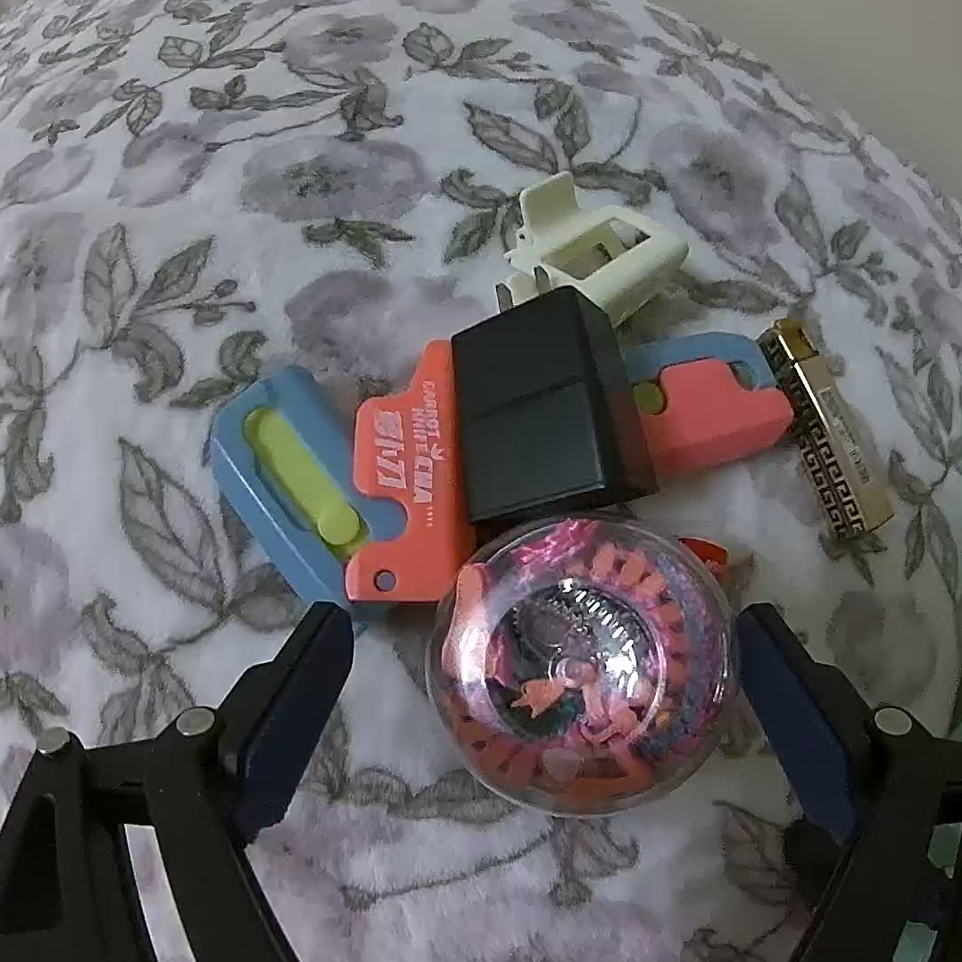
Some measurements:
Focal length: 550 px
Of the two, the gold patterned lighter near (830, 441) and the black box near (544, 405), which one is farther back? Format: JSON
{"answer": "gold patterned lighter"}

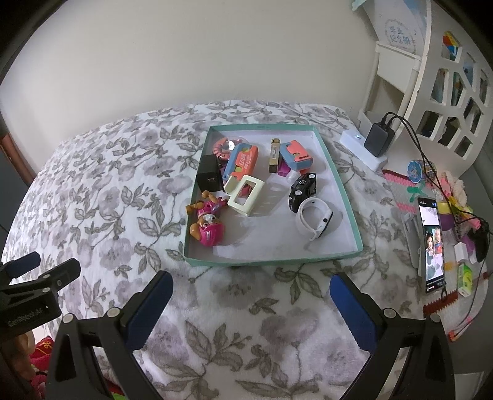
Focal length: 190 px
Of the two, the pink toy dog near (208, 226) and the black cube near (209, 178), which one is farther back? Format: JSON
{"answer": "black cube"}

